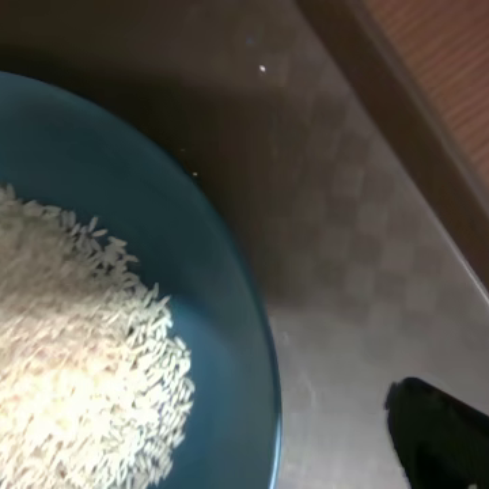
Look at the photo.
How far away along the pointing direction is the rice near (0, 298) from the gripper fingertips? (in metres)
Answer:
0.073 m
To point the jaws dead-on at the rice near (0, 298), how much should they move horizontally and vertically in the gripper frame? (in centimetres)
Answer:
7.0 cm to the left, then 2.1 cm down
